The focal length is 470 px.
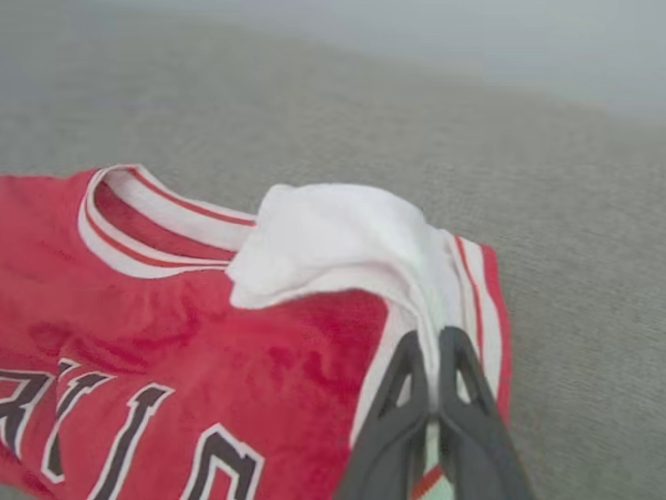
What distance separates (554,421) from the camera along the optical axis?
0.176 meters

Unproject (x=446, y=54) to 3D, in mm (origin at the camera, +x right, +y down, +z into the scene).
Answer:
(112, -193, 458)

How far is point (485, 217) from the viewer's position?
23.6cm

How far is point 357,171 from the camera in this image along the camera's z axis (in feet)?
0.883

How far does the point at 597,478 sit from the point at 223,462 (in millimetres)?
136

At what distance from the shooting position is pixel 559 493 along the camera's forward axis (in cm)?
16.3

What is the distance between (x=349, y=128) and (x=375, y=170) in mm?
41

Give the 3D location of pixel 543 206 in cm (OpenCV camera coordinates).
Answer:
(11.1, -2.3, 23.6)

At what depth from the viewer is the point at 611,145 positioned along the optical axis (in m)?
0.256

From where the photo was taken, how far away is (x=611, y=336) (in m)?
0.190

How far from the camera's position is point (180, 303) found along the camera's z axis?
8.07 inches

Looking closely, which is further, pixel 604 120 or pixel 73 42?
pixel 73 42

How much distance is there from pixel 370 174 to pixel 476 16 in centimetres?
24.5

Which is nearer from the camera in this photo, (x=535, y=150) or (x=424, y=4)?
(x=535, y=150)

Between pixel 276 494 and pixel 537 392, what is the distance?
108 mm

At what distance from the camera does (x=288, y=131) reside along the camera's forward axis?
29.9cm

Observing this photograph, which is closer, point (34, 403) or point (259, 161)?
point (34, 403)
